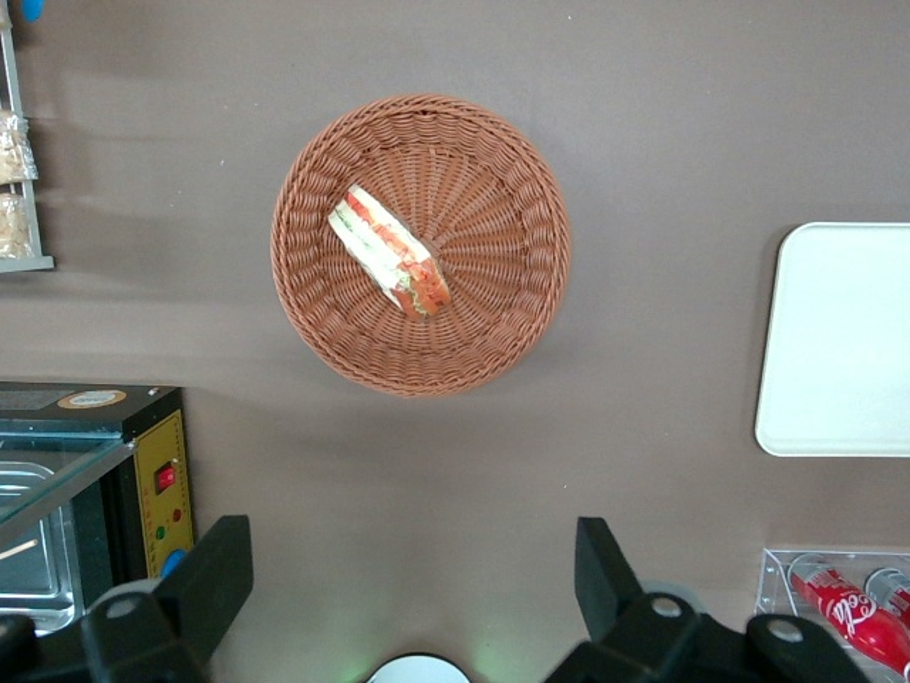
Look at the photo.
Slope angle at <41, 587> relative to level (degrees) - 3°
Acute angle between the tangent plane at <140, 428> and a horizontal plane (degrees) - 88°
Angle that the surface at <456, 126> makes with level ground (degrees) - 58°
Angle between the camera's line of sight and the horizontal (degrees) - 78°
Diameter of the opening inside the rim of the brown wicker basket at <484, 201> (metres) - 0.274 meters
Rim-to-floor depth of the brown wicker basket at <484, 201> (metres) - 0.048 meters
